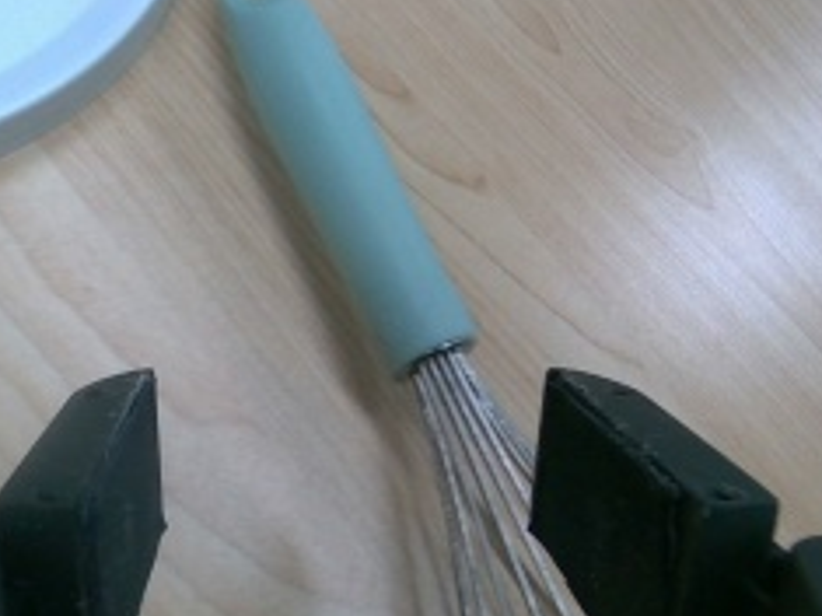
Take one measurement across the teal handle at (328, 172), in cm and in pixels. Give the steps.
Physical size ≈ 2.2 cm
Endpoints: (298, 188), (382, 146)
Size in pixels = √((382 − 298)² + (188 − 146)²) = 94 px
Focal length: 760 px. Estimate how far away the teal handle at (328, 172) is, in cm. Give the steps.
Depth = focal length × physical size / size in pixels = 760 × 2.2 / 94 = 17.8 cm
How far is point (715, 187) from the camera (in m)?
0.234
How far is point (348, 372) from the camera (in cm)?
18.5
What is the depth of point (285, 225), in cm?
19.3
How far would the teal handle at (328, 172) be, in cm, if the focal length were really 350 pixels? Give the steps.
Depth = focal length × physical size / size in pixels = 350 × 2.2 / 94 = 8.2 cm
